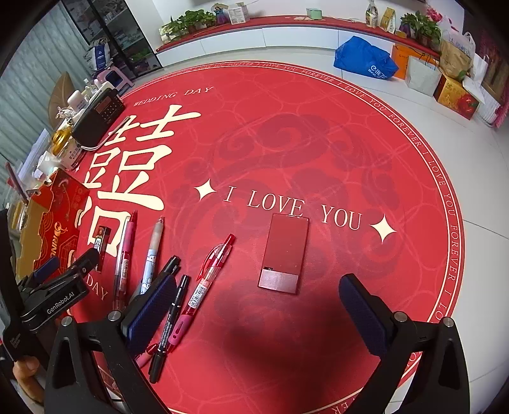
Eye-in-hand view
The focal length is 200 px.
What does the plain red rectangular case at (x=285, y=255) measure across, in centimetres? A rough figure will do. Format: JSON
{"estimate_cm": 3}
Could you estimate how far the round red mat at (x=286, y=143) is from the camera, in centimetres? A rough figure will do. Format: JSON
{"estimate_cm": 22}
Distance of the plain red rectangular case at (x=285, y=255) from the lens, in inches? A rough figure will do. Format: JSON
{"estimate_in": 7}
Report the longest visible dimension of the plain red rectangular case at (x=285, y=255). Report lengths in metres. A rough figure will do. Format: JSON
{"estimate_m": 0.07}
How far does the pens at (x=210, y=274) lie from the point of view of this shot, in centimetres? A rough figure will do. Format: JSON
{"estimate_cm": 17}
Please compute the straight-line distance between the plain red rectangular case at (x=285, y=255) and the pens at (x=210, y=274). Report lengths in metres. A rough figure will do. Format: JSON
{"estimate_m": 0.07}
